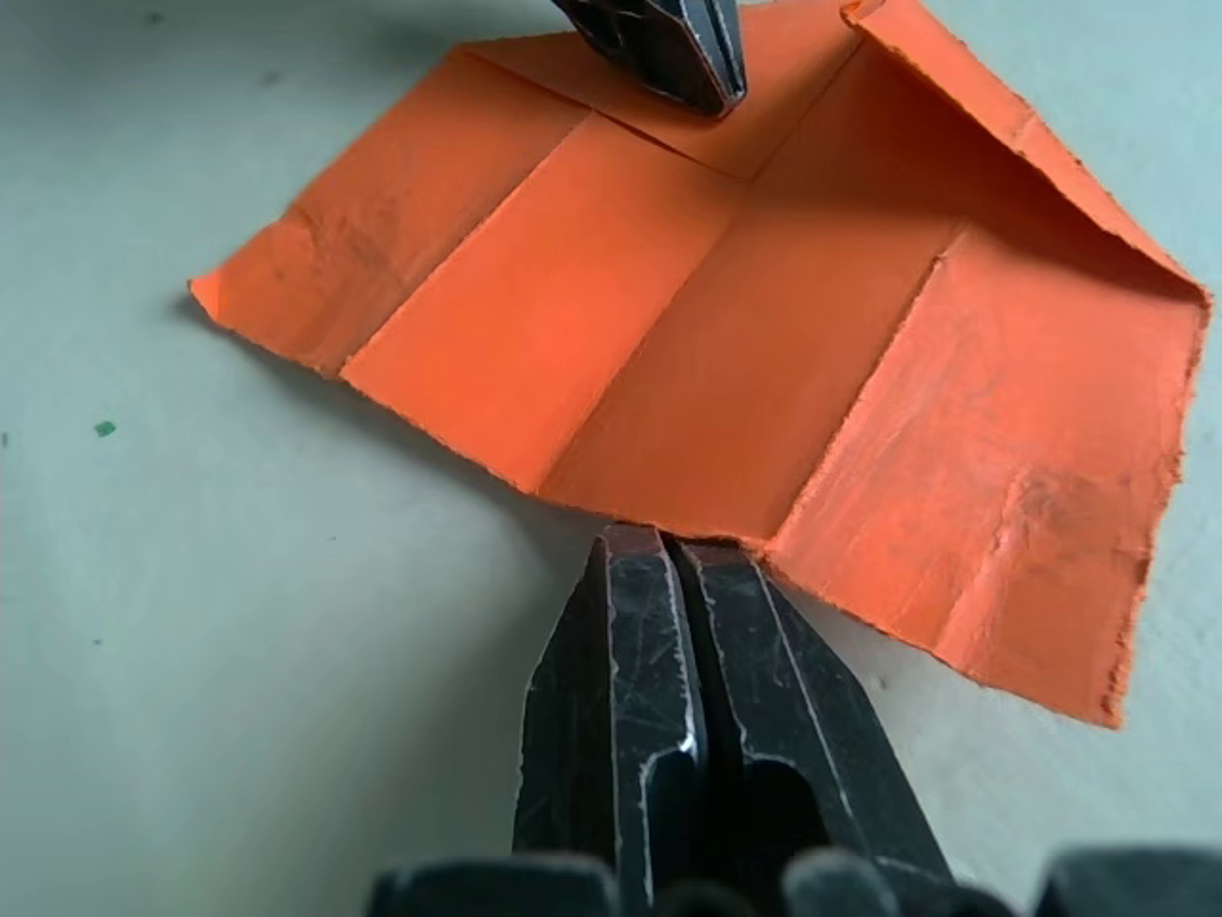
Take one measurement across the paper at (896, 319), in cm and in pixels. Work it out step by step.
Actual span ≈ 14.3 cm
Opposite edges: (393, 109), (1179, 438)
Span in pixels = √((1179 - 393)² + (438 - 109)²) = 852 px
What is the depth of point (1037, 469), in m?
0.10
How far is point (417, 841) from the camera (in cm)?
8.6
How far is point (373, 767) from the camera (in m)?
0.09
